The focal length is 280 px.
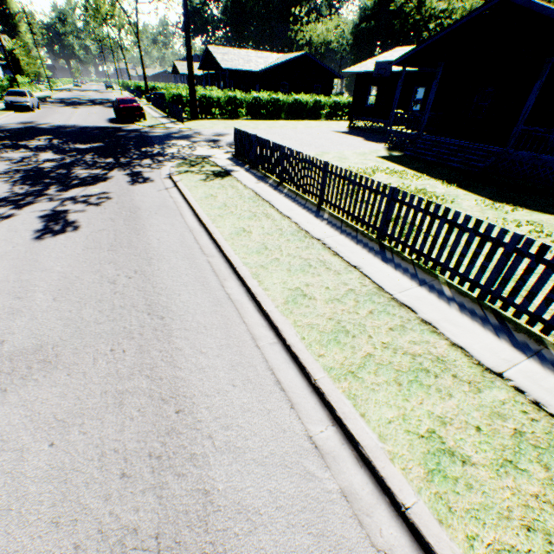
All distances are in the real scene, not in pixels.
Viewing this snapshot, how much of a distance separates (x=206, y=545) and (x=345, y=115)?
40.9 m

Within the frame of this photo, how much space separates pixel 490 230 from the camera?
4461 mm

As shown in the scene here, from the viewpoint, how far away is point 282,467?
8.48 feet

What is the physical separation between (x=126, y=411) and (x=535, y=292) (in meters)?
5.68

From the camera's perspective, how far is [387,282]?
5.04 m

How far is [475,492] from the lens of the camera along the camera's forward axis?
7.88ft

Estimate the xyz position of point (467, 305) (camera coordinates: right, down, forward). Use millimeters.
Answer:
(3171, 467, 4602)

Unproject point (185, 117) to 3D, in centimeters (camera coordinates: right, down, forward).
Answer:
(-931, -1628, 2823)

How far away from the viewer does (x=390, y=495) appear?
7.93 feet

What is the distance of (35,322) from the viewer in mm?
3918

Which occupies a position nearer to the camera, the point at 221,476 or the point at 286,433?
the point at 221,476

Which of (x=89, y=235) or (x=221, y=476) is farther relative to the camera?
(x=89, y=235)

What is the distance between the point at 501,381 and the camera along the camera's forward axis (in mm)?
3373

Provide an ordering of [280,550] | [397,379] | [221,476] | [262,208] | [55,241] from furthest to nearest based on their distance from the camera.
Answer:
[262,208] → [55,241] → [397,379] → [221,476] → [280,550]

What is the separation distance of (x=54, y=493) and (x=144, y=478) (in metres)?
0.72

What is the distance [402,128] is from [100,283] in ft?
69.0

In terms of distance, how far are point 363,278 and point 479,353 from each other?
205cm

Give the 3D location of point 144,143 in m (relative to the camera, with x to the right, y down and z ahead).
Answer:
(-7.32, -7.42, 15.37)

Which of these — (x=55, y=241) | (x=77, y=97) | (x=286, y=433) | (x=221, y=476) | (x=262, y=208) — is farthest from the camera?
(x=77, y=97)

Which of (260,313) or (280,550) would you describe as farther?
(260,313)

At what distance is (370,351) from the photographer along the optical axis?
3654 millimetres

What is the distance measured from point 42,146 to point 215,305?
600 inches

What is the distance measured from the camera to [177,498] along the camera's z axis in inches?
92.6
